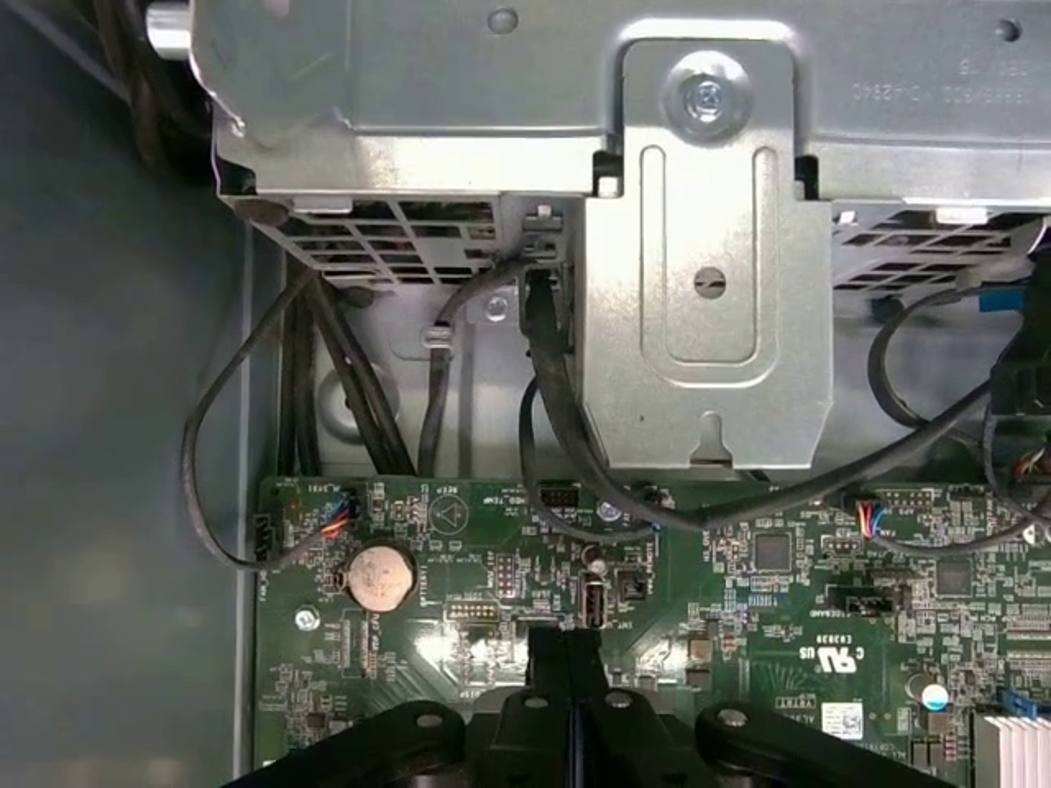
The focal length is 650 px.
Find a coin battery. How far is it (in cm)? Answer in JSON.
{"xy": [381, 578], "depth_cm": 19.8}
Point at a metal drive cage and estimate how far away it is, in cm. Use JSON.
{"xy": [706, 247], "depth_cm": 12.5}
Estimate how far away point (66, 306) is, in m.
0.120
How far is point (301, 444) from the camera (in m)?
0.218
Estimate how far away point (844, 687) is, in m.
0.203
